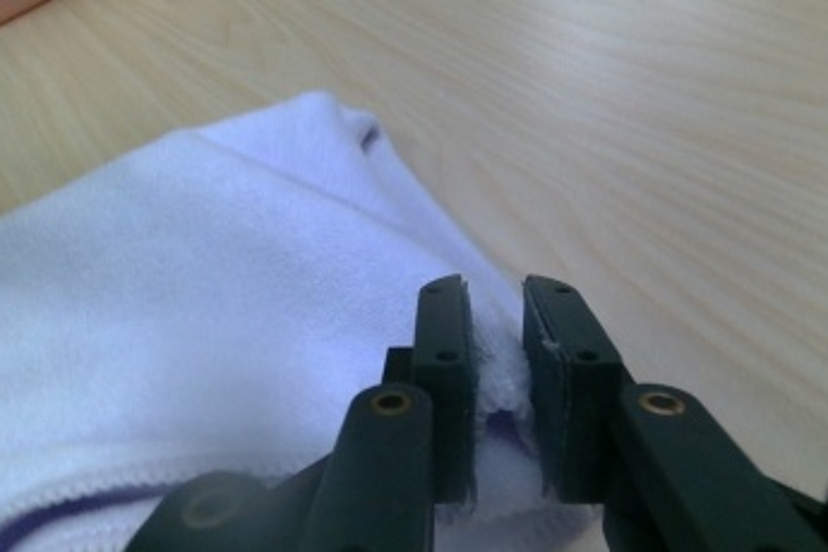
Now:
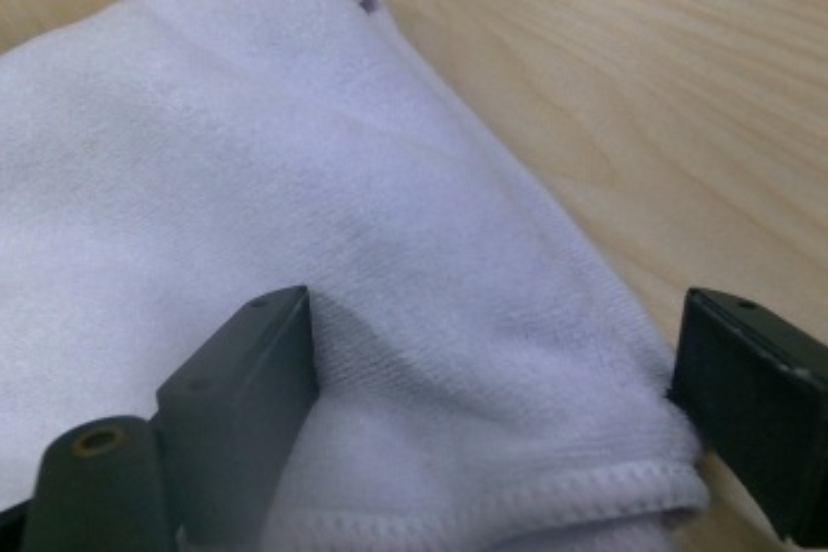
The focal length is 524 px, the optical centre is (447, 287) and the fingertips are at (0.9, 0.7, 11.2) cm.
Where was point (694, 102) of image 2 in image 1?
[630, 221]
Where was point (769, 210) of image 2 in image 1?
[683, 307]
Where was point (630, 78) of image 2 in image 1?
[580, 200]
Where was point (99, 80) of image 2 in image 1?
[169, 180]
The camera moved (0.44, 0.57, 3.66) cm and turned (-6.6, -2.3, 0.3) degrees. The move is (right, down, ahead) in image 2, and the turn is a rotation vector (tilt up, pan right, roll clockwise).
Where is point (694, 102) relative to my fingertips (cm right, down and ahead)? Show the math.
In image 1: (630, 221)
Lens distortion: small
With the camera's turn undone = (630, 221) rotated by (6.6, 2.3, -0.3) degrees = (658, 156)
Parallax in y = 156 - 102 = 54 px
Pixels from centre = 156 - 287 = -131 px
Depth = (focal length * move down - pixels from centre * move ahead) / parallax = (524 * 0.57 - (-131) * 3.66) / 54 = (298.68 - (-479.46)) / 54 = 778.14 / 54 = 14.4 cm
Right of the camera = (x - centre x) * depth / focal length = (694 - 447) * 14.4 / 524 = 6.8 cm
Down from the camera = (y - centre y) * depth / focal length = (102 - 287) * 14.4 / 524 = -5.1 cm
Offset = (right, down, depth) - fingertips = (6.8, -5.1, 14.4) - (0.9, 0.7, 11.2) = (5.9, -5.8, 3.2) cm
Would closing now pinch that exact spot? no
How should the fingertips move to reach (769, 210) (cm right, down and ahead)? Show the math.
In image 1: (683, 307)
Lens distortion: small
With the camera's turn undone = (683, 307) rotated by (6.6, 2.3, -0.3) degrees = (709, 245)
Parallax in x = 709 - 769 = -60 px
Pixels from centre = 709 - 447 = 262 px
Depth = (focal length * move right - pixels from centre * move ahead) / parallax = (524 * 0.44 - 262 * 3.66) / (-60) = (230.56 - 958.92) / (-60) = -728.36 / (-60) = 12.1 cm
Right of the camera = (x - centre x) * depth / focal length = (769 - 447) * 12.1 / 524 = 7.4 cm
Down from the camera = (y - centre y) * depth / focal length = (210 - 287) * 12.1 / 524 = -1.8 cm
Offset = (right, down, depth) - fingertips = (7.4, -1.8, 12.1) - (0.9, 0.7, 11.2) = (6.5, -2.5, 0.9) cm
Would closing now pinch that exact spot? no
